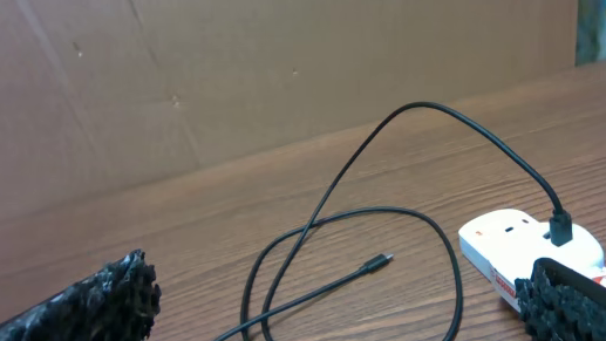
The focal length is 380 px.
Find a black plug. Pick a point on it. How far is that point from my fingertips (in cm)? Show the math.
Where the fingertips would meet: pixel (344, 278), depth ≈ 9.5 cm
Black plug: pixel (562, 224), depth ≈ 25.7 cm
Forward = object depth − fingertip depth = 25.7 − 9.5 = 16.2 cm
Right of the fingertips ≈ 14.7 cm
Down from the fingertips ≈ 2.3 cm
Straight-line distance = √(forward² + right² + down²) = √(16.2² + 14.7² + 2.3²) = 22.0 cm
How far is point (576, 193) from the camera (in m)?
0.37
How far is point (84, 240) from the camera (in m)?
0.51
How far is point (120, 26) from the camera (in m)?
0.54
